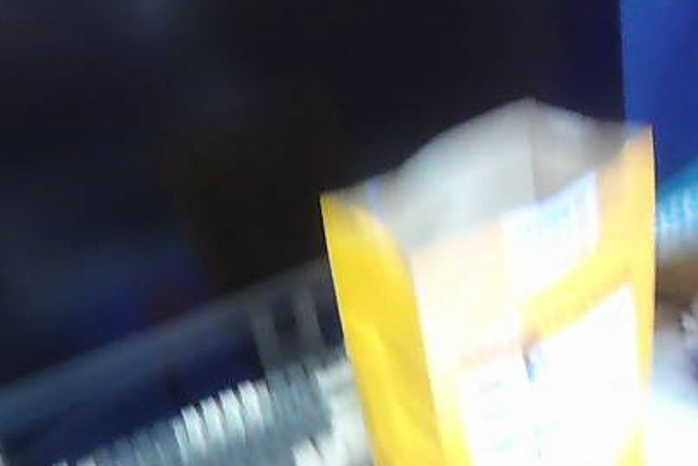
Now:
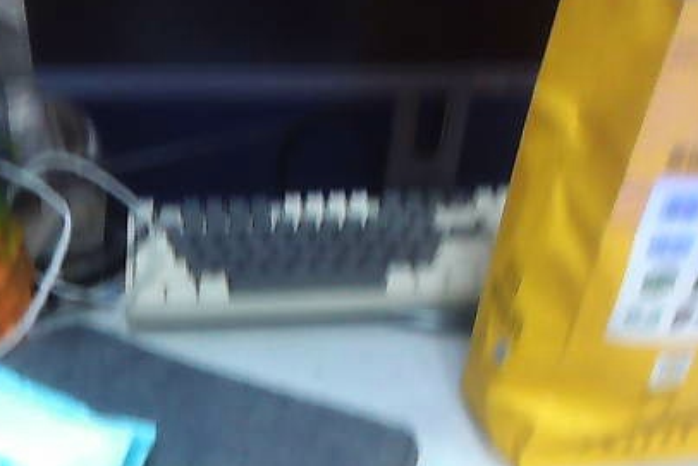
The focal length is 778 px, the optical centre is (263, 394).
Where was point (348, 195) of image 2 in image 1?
[236, 391]
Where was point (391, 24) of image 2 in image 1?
[210, 270]
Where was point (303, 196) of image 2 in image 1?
[198, 407]
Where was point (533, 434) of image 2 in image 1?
out of view
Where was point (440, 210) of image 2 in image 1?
[321, 377]
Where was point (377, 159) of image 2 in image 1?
[250, 348]
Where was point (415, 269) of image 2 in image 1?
[317, 443]
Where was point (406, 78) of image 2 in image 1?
[241, 302]
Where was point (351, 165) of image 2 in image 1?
[230, 361]
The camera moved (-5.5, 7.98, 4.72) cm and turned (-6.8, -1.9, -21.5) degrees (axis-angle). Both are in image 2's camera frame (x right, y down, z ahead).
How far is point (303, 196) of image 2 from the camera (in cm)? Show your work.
Same point in image 1: (198, 407)
Lens distortion: small
Corrected for the turn = (198, 407) rotated by (6.8, 1.9, 21.5) degrees = (240, 296)
Disparity in y = 296 - 196 = 100 px
Pixels from centre = 296 - 394 = -98 px
Depth = (focal length * move down - pixels from centre * move ahead) / disparity = (778 * 7.98 - (-98) * 4.72) / 100 = (6208.44 - (-462.56)) / 100 = 6671 / 100 = 66.7 cm
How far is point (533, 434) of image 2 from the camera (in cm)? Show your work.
Same point in image 1: out of view, so can't triangulate
Estimated depth ~ 44.7 cm
